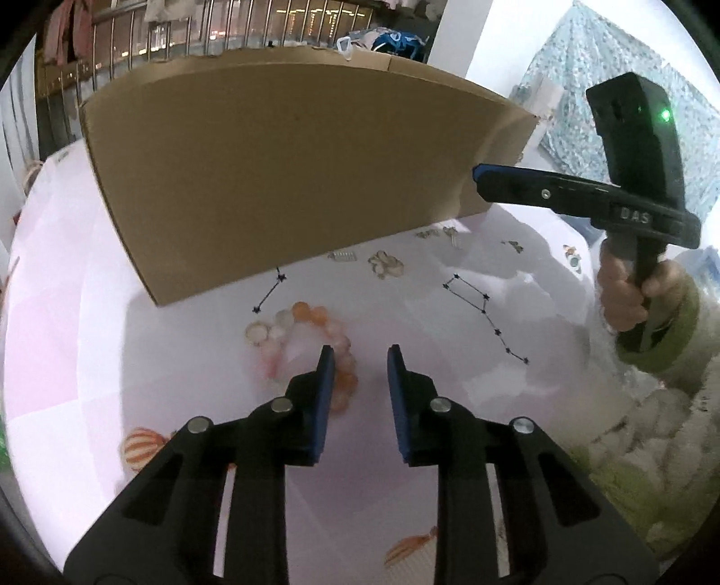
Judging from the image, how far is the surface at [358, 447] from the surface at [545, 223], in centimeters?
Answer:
About 34.2 centimeters.
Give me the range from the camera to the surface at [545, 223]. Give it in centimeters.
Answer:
About 29.6 centimeters.
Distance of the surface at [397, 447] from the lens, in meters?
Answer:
About 0.111 meters.
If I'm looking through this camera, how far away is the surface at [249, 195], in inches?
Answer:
About 4.3 inches.
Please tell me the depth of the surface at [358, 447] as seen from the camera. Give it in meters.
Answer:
About 0.108 meters.
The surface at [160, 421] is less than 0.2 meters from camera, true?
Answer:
Yes.
